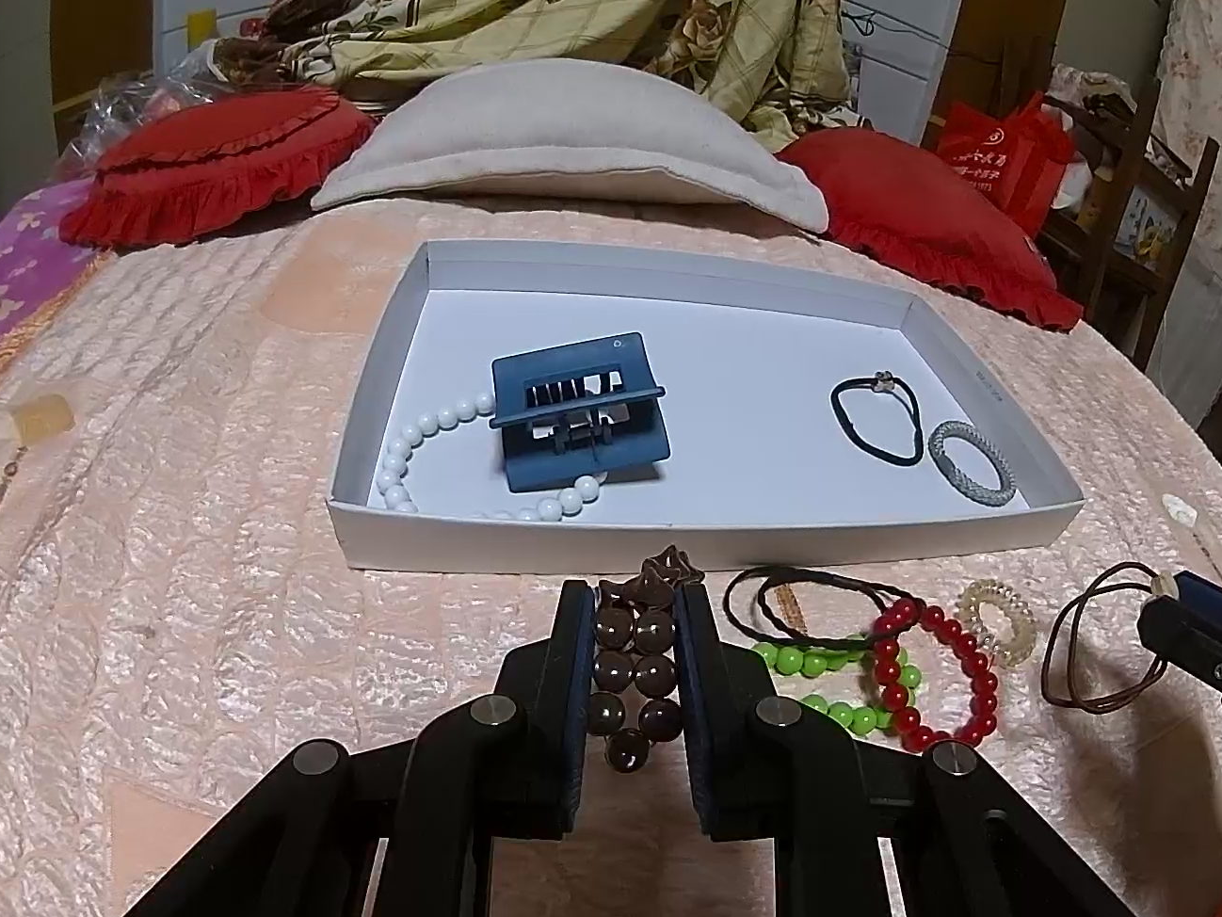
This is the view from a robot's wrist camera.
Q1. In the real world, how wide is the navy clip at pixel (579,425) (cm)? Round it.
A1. 7 centimetres

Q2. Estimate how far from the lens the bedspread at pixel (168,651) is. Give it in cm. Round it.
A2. 14 centimetres

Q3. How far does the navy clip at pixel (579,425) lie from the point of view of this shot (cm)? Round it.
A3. 22 centimetres

